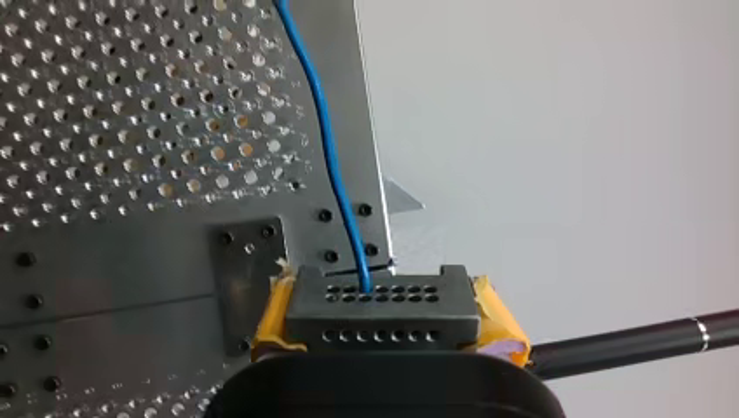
What distance separates point <616, 222> from the camera, in centimeters?
Answer: 43.7 cm
Point <203, 89> — depth, in centimeters?
Answer: 36.9 cm
How far back from the lens is point <387, 119>, in centimeters?
Answer: 40.5 cm
Say how much deeper point <652, 274> sits than point <65, 122>. Answer in centimeters.
Answer: 8.2 cm
What's the 3D distance point <203, 89> to point <65, 122>, in centimeters?
Answer: 9.7 cm
What's the camera's distance to point <499, 32>, in centimeters?
Answer: 40.7 cm
Is point <630, 68> less than 80 cm out from the lens?
Answer: yes
